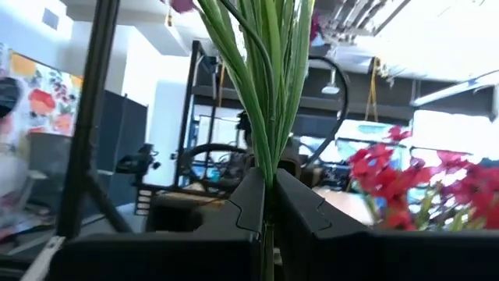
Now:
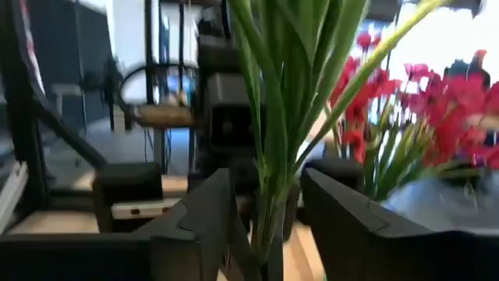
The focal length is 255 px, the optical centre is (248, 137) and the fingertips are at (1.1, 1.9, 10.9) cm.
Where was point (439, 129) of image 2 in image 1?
[487, 218]
